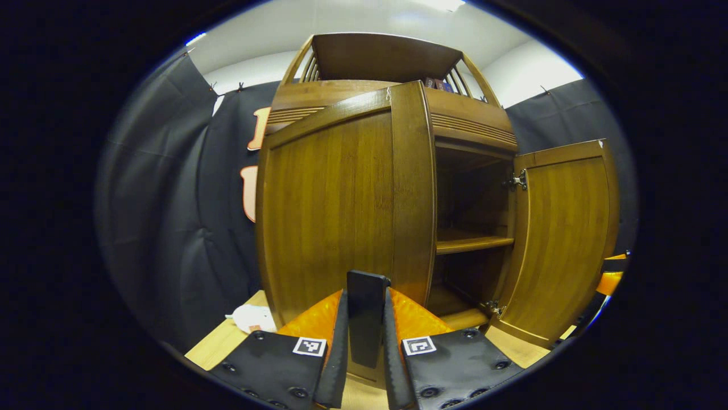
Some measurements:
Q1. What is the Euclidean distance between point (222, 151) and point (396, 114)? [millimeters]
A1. 999 millimeters

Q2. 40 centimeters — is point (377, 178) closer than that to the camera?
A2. Yes

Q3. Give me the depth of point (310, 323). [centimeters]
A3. 8.2 centimeters

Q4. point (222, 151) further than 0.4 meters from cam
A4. Yes

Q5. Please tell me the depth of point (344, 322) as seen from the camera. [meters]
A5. 0.087 meters

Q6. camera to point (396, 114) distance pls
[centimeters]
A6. 16.0 centimeters

